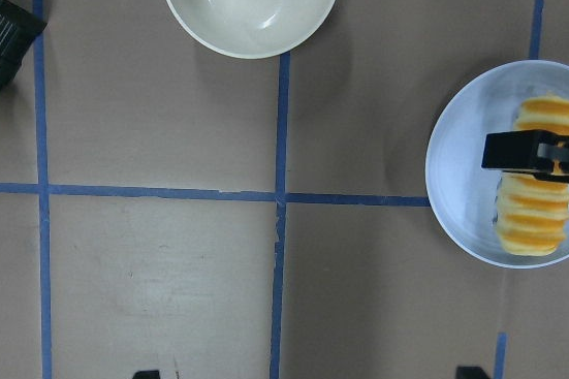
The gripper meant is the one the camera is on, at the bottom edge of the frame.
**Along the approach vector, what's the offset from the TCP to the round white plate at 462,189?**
333 mm

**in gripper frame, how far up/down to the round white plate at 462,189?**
up by 37 mm

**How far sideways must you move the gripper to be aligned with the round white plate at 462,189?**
right by 181 mm

